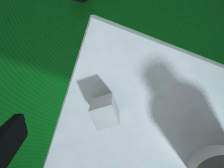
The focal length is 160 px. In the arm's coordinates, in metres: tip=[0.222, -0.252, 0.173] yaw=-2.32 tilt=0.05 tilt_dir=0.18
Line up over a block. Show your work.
Block: at (104, 112)
Spot straight below the gripper: (124, 66)
Error right in the picture ≈ -0.021 m
Error up in the picture ≈ -0.040 m
Picture right, in the arm's axes = (cos(yaw), sin(yaw)) = (cos(-2.32), sin(-2.32)) = (-0.681, -0.732)
Picture up, in the arm's axes = (-sin(yaw), cos(yaw)) = (0.732, -0.681)
Move = error right × picture right + error up × picture up = -0.021 × (-0.681, -0.732) + (-0.040) × (0.732, -0.681) = (-0.015, 0.043) m
Goal = tip + move = (0.222, -0.252) + (-0.015, 0.043) = (0.207, -0.209) m
Length of the move = √((-0.015)² + 0.043²) = 0.046 m
Lined up to begin with (within 0.02 m)? 0.046 ≥ 0.02, so no
